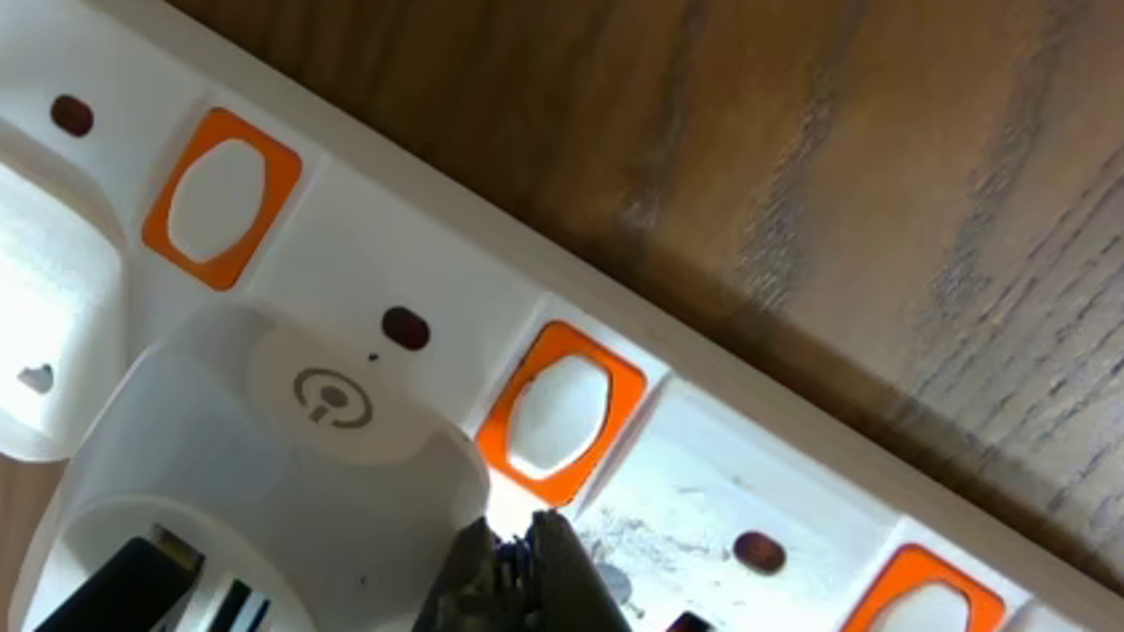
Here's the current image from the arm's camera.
0.04 meters: is the orange switch @ (226, 196) wider than that? True or false?
Answer: False
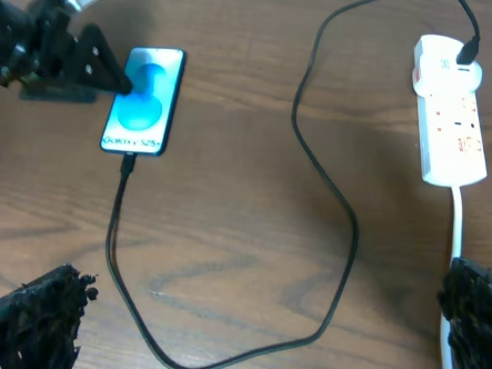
0.16 meters: is the white adapter @ (447, 80) wider than that? True or false?
Answer: False
